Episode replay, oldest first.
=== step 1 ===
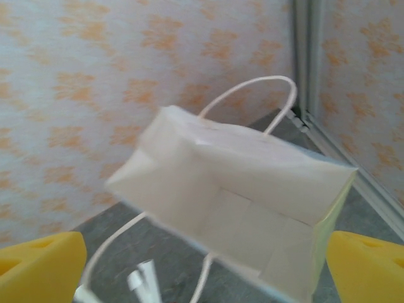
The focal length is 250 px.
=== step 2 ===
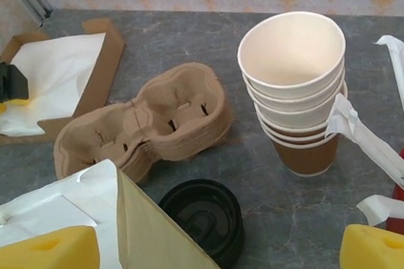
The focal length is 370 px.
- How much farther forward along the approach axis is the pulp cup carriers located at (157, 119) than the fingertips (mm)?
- Approx. 323 mm.
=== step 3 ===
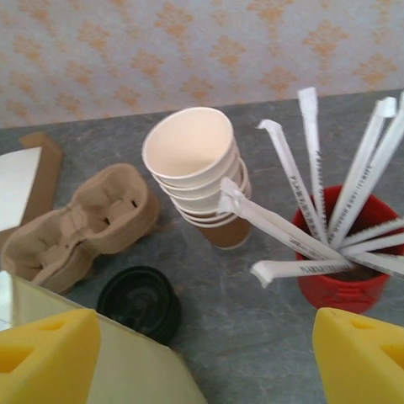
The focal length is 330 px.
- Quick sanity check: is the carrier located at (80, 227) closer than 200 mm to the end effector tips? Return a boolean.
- False
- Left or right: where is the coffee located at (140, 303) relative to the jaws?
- Left, no doubt.
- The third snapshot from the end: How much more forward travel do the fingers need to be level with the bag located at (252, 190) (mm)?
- Roughly 270 mm ahead of the tips.
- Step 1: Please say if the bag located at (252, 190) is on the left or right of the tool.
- Right, as far as I can tell.
